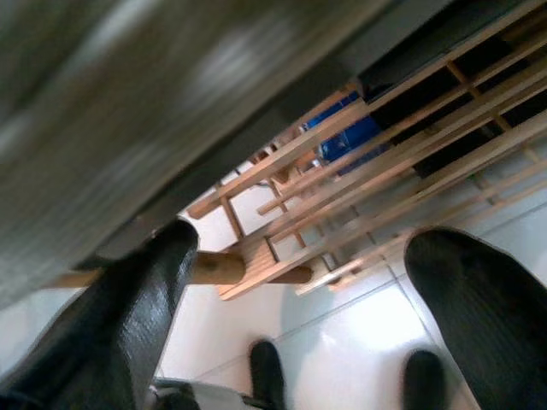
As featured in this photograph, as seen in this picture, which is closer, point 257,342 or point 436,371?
point 436,371

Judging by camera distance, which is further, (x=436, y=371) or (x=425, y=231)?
(x=436, y=371)

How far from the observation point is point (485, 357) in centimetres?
7.0

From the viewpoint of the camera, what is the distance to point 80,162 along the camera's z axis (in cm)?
6.3

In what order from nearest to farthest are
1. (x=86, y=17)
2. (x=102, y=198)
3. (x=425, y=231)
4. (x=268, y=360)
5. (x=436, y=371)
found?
(x=86, y=17), (x=102, y=198), (x=425, y=231), (x=436, y=371), (x=268, y=360)

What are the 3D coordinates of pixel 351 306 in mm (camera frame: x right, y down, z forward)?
(139, 184, 605)

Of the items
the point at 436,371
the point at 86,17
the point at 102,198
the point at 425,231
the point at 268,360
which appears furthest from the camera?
the point at 268,360

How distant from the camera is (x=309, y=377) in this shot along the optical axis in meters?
0.609

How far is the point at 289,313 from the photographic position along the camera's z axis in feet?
2.118

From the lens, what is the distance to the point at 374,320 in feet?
1.925

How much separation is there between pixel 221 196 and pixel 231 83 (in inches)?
8.93

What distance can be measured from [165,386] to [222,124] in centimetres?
45.6

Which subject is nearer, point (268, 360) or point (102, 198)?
point (102, 198)

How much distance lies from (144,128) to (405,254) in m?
0.079

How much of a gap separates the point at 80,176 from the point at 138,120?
1.7cm

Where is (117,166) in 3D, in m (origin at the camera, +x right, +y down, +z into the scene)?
(-0.030, -0.007, 0.066)

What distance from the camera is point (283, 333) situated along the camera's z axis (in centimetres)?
64.2

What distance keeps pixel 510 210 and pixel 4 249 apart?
0.625 meters

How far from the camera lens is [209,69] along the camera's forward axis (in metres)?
0.058

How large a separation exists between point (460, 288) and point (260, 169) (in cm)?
21.8

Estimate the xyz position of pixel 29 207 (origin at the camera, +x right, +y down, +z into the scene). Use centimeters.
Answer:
(-5.0, 0.1, 7.1)

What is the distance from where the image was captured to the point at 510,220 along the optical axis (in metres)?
0.528

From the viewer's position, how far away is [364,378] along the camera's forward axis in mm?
574
